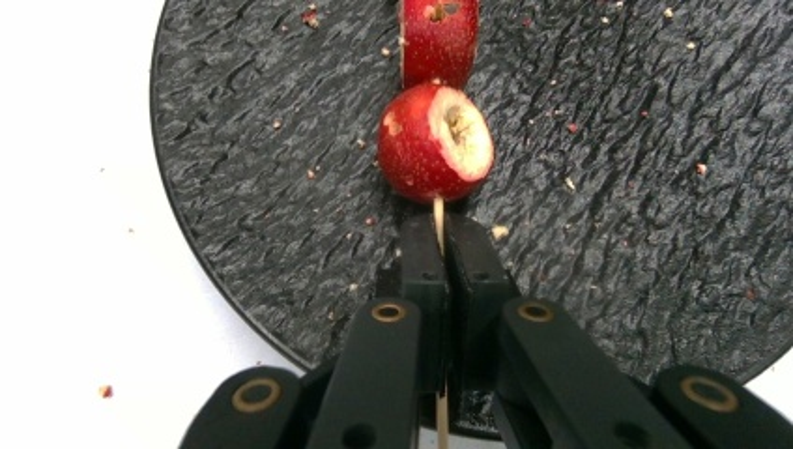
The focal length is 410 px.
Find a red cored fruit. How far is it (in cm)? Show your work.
Pixel: (436, 143)
Edge pixels: (435, 85), (435, 199)
Apparent span = 199 - 85 = 114 px
Actual span ≈ 2.5 cm
Distance from the camera = focal length * actual span / apparent span = 410 * 2.5 / 114 = 9.0 cm
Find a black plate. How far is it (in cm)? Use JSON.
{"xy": [648, 242], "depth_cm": 11.6}
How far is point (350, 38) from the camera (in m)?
0.132
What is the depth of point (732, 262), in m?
0.111
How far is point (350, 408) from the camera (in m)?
0.051
